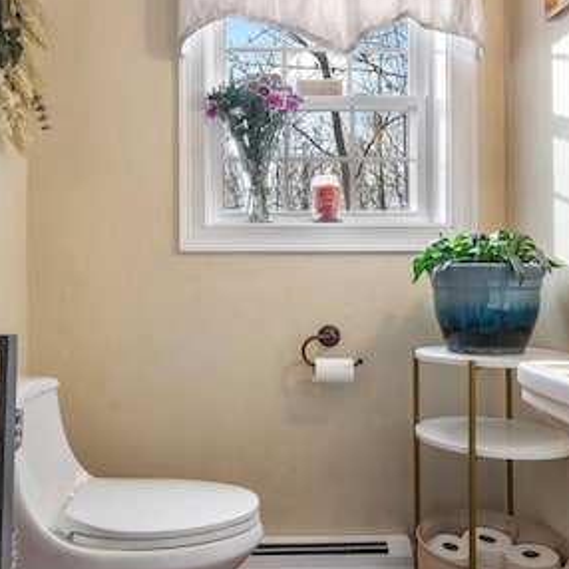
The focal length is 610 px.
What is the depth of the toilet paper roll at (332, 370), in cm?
183.4
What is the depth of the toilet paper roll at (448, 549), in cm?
164.1
